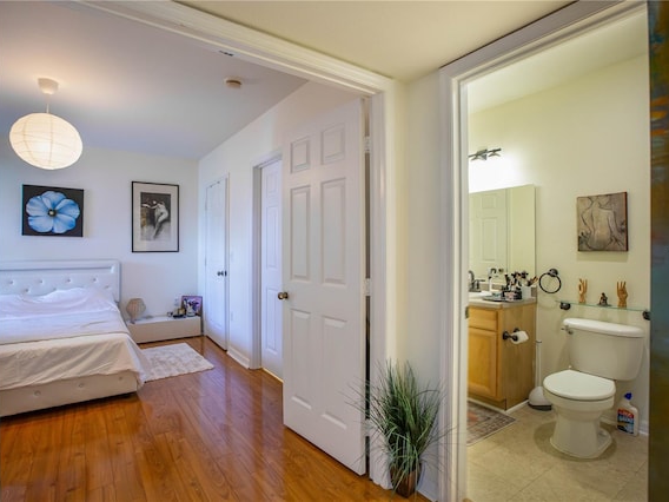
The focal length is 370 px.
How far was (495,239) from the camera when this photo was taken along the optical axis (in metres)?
3.30

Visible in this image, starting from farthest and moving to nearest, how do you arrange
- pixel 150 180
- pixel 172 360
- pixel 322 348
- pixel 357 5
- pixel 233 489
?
1. pixel 150 180
2. pixel 172 360
3. pixel 322 348
4. pixel 233 489
5. pixel 357 5

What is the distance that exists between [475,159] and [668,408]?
342cm

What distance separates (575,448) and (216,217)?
416 cm

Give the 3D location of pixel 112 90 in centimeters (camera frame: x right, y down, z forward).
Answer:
(-173, -125, 292)

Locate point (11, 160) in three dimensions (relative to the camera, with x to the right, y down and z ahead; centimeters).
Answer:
(-367, -102, 424)

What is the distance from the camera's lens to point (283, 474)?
2.05m

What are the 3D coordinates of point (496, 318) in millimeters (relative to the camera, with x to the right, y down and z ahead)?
(1195, 500, 2760)

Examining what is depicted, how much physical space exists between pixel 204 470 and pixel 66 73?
2.79m

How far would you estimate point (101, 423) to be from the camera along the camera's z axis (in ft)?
8.76

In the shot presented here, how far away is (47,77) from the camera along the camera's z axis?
105 inches

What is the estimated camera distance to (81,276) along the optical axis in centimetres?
457

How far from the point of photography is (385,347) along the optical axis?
6.47 ft

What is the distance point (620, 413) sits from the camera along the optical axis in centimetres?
251

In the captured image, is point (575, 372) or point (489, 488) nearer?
point (489, 488)

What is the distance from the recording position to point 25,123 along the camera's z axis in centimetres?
258

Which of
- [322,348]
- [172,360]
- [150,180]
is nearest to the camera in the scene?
[322,348]

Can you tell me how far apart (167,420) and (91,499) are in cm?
85

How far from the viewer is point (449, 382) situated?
180cm

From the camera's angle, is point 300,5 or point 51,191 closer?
point 300,5

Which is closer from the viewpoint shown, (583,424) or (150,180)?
(583,424)

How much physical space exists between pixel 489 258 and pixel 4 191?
524 centimetres

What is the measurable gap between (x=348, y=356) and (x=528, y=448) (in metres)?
1.34
